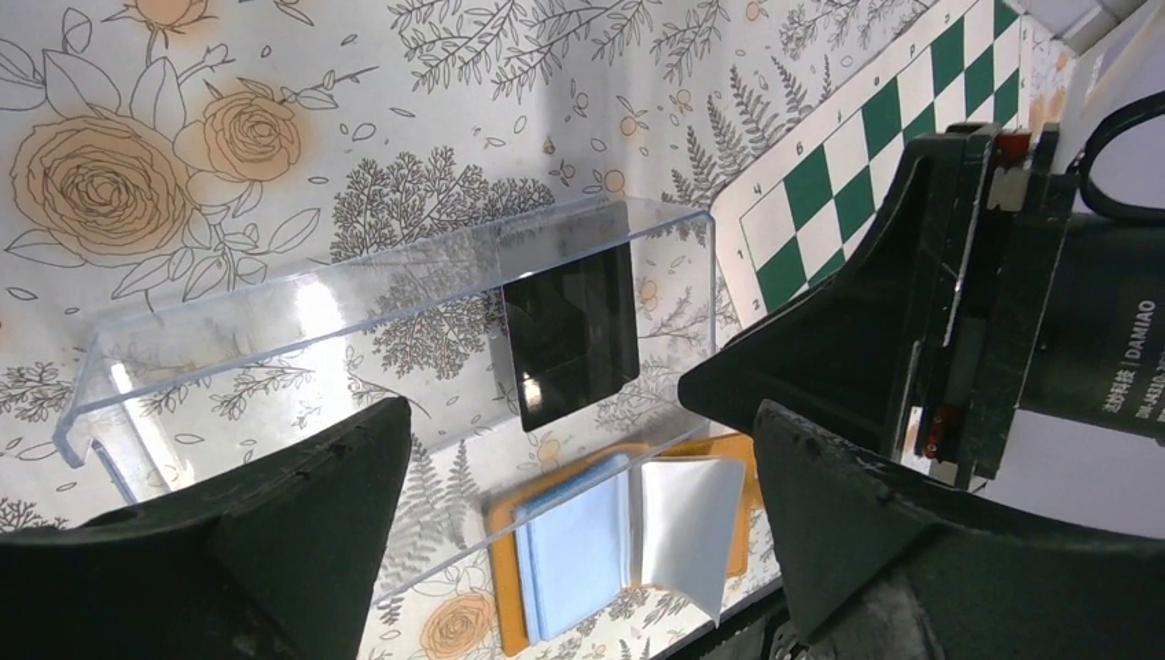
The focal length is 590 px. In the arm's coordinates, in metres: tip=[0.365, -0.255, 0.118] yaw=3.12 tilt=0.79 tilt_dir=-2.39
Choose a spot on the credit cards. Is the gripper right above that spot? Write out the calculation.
Credit cards: pixel (572, 334)
Going straight down, the gripper lands at: (420, 307)
Error right in the picture: about 0.057 m
Error up in the picture: about -0.017 m
Picture right, in the arm's axes = (cos(yaw), sin(yaw)) = (cos(3.12), sin(3.12)) = (-1.000, 0.022)
Picture up, in the arm's axes = (-sin(yaw), cos(yaw)) = (-0.022, -1.000)
Move = error right * picture right + error up * picture up = 0.057 * (-1.000, 0.022) + (-0.017) * (-0.022, -1.000) = (-0.057, 0.018) m
Goal = tip + move = (0.365, -0.255) + (-0.057, 0.018) = (0.308, -0.237) m
Distance to move = sqrt((-0.057)^2 + 0.018^2) = 0.060 m
Lined up (within 0.02 m)? 0.060 >= 0.02, so no
